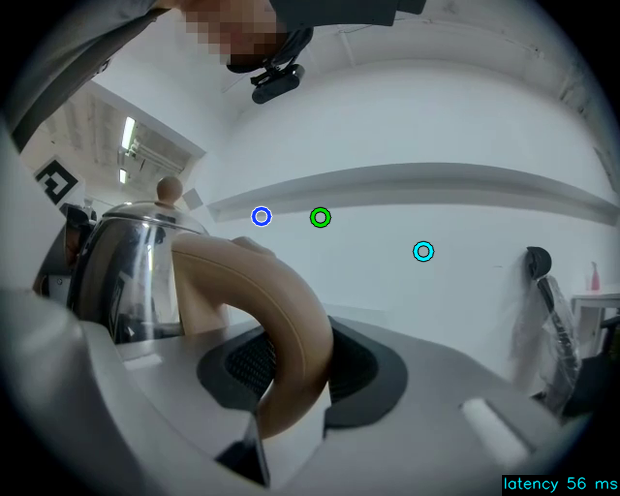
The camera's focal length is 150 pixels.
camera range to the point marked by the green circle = 90.8 centimetres
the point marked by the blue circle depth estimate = 113.4 centimetres
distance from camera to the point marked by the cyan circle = 62.7 centimetres
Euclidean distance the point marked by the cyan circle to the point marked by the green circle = 61.4 centimetres
